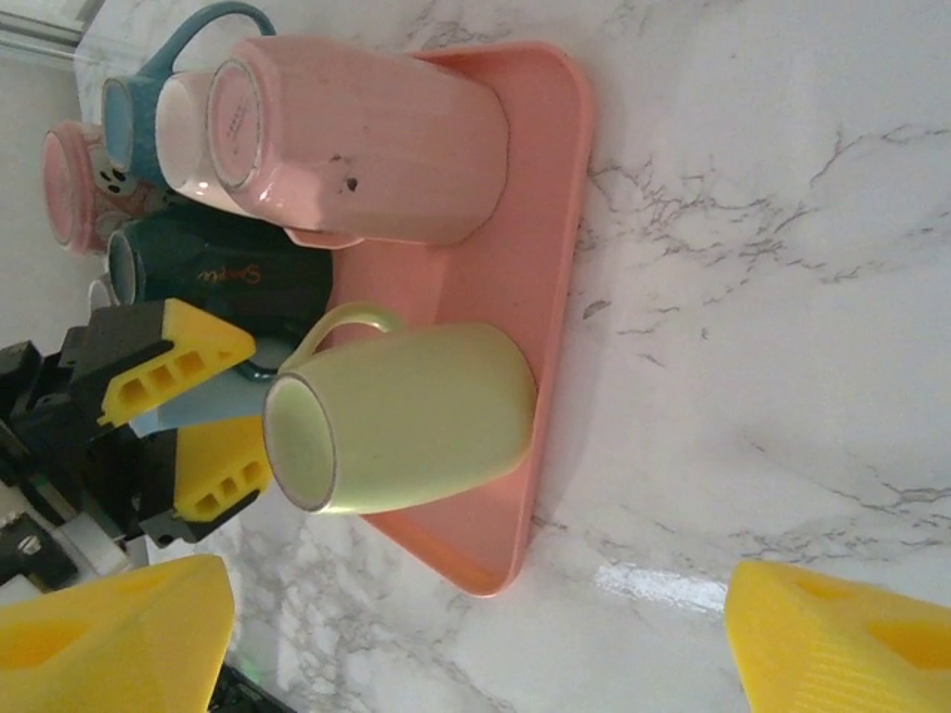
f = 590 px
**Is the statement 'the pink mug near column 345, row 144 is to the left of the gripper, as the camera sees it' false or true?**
true

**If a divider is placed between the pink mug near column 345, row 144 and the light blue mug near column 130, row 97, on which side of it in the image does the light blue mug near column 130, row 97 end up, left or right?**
left

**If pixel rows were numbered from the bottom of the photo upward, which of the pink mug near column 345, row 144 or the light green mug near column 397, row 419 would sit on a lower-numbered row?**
the light green mug

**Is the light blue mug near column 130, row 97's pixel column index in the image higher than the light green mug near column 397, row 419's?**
no

